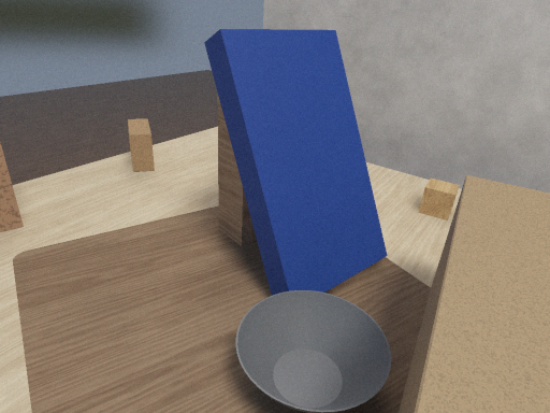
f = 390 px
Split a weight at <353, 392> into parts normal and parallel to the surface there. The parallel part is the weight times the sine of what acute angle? 51 deg.
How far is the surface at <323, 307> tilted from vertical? 34 deg.
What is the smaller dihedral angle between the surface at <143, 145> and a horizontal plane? 90 deg.
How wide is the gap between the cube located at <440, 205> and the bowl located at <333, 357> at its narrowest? 0.24 m.
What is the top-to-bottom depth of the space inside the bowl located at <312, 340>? 0.03 m.
